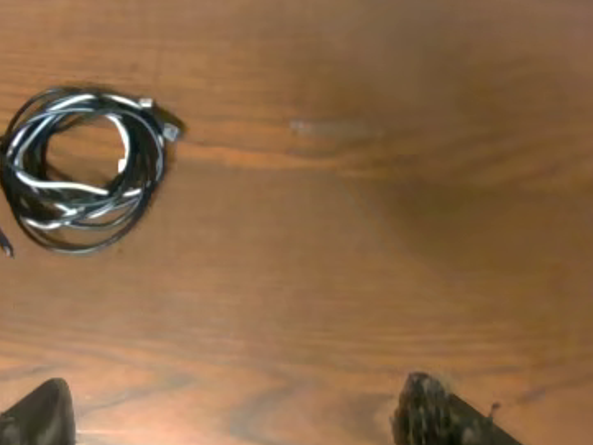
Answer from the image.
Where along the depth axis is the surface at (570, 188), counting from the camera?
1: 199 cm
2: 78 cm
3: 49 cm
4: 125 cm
3: 49 cm
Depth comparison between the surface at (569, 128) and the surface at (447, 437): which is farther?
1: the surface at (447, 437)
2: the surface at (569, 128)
2: the surface at (569, 128)
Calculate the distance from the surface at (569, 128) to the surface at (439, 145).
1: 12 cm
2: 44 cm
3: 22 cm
1: 12 cm
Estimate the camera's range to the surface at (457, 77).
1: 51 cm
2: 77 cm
1: 51 cm
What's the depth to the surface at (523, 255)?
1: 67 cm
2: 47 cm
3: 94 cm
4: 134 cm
2: 47 cm
